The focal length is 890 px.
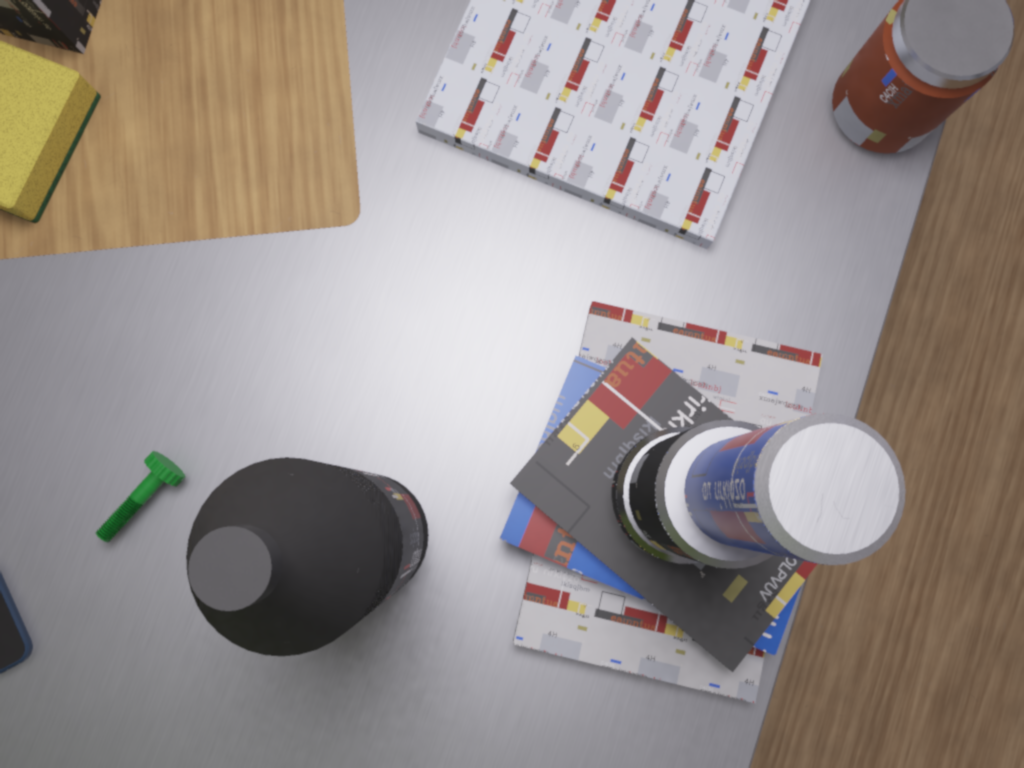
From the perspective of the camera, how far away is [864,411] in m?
1.275

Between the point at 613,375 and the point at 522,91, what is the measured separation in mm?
224

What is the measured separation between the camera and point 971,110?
1.336m

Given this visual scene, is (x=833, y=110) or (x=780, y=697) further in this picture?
(x=780, y=697)

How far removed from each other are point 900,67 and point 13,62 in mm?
610

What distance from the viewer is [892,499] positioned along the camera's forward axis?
1.007 ft

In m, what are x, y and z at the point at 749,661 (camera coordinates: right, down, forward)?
(0.160, 0.187, 0.600)

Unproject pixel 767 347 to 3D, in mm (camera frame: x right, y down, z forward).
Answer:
(181, -26, 628)

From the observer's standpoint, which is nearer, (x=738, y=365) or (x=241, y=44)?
(x=738, y=365)

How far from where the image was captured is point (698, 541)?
0.437m

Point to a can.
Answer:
(799,490)

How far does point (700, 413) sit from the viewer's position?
591 mm

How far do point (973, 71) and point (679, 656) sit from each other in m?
0.419

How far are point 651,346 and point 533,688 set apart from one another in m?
0.252

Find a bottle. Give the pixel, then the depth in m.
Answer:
(301, 552), 0.352 m

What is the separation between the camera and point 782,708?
1.221 m

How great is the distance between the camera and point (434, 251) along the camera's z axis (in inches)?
25.83

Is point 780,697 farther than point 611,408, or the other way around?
point 780,697

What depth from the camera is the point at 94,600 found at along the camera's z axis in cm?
62.2
